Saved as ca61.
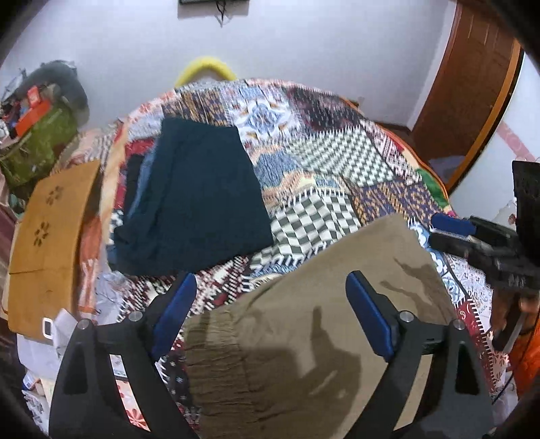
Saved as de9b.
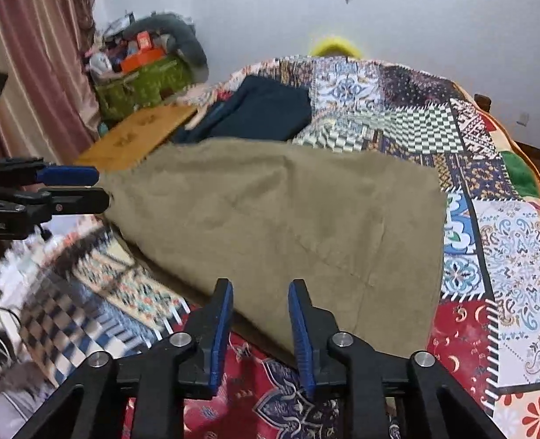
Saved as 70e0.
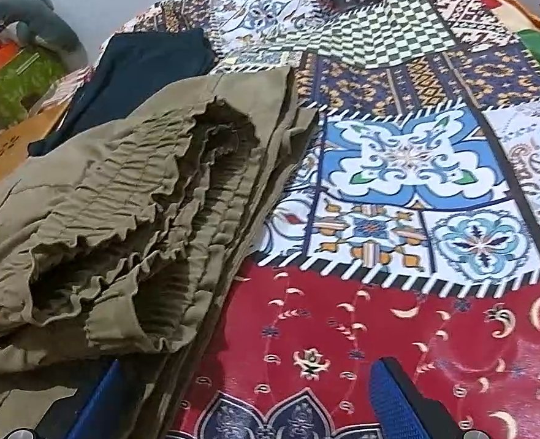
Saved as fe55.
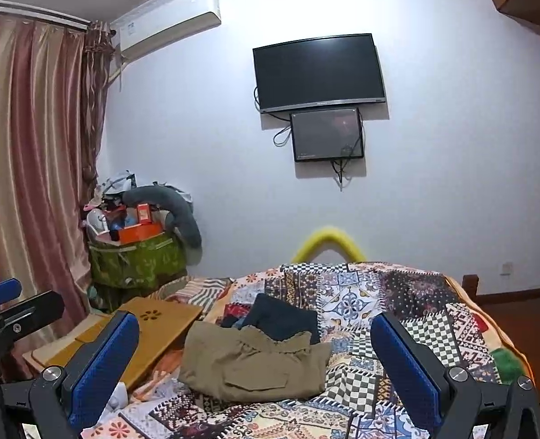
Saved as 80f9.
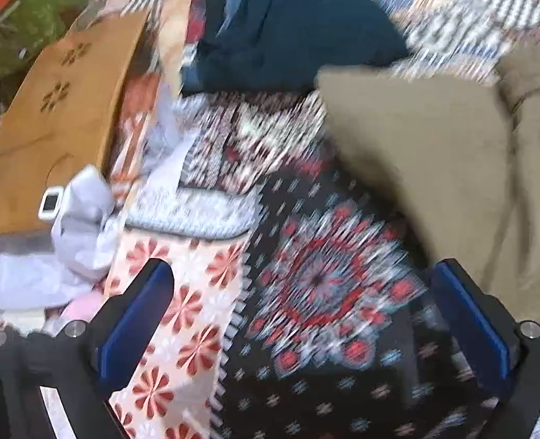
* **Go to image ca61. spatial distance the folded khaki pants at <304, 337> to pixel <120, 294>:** 11.1 inches
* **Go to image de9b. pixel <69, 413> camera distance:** 1.7 inches
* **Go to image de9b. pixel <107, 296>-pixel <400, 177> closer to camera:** pixel <107, 296>
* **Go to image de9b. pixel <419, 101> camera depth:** 22.1 inches
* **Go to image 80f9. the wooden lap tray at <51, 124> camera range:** 16.9 inches
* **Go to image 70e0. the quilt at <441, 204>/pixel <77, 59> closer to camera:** the quilt at <441, 204>
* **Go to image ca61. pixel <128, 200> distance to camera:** 12.5 inches
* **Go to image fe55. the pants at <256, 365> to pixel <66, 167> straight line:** 74.3 inches
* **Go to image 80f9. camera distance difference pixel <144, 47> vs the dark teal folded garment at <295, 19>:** 7.9 inches
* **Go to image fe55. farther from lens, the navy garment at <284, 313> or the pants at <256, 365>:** the navy garment
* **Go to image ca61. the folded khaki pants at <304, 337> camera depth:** 6.3 inches
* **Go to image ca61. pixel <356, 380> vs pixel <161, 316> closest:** pixel <161, 316>
